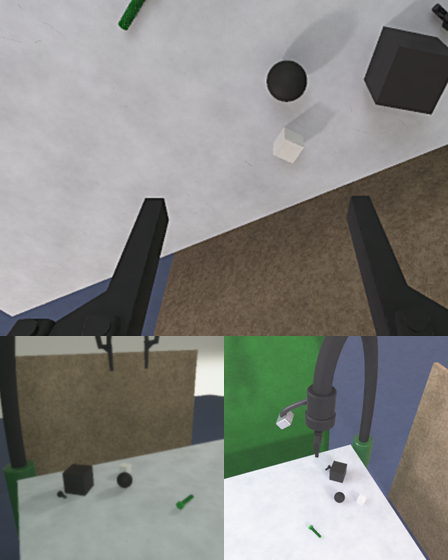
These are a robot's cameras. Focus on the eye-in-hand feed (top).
Question: Report the depth value at the cube at [288, 145]. [m]
Answer: 0.404 meters.

Question: Report the depth value at the block at [409, 71]. [m]
Answer: 0.310 meters.

Question: Report the depth value at the ball at [286, 80]. [m]
Answer: 0.346 meters.

Question: Report the depth value at the surface at [291, 80]. [m]
Answer: 0.346 meters.

Question: Report the depth value at the surface at [48, 255]. [m]
Answer: 0.591 meters.

Question: Report the depth value at the surface at [305, 308]. [m]
Answer: 0.771 meters.

Question: Determine whether the surface at [403, 122] is positioned at a distance of less than 0.2 meters from the camera. Yes or no?
Answer: No.

Question: If I'm looking through this camera, how far away is the surface at [161, 8]? [m]
Answer: 0.358 meters.

